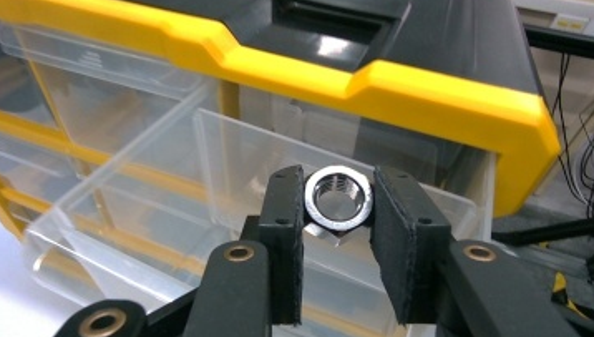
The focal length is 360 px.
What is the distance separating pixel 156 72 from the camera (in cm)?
16.4

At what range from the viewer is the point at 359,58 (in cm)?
15.6

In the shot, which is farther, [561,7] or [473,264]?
[561,7]

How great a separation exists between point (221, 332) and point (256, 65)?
4.53 inches

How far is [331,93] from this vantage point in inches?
5.45

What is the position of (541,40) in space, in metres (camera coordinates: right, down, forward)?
(0.576, -0.301, 0.829)

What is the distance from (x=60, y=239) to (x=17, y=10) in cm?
14.1

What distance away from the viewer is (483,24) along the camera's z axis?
18.0 cm

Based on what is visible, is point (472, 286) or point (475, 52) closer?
point (472, 286)

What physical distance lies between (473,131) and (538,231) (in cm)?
122.0

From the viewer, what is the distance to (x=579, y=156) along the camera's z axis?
134.5 cm

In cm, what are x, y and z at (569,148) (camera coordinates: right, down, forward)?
(101.7, -7.4, 130.2)

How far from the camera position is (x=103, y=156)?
0.24 m

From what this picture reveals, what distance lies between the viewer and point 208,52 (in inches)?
5.80

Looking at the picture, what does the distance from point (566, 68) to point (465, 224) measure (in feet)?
4.39

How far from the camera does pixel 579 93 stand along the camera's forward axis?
1.17 m

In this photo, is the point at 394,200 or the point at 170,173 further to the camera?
the point at 170,173
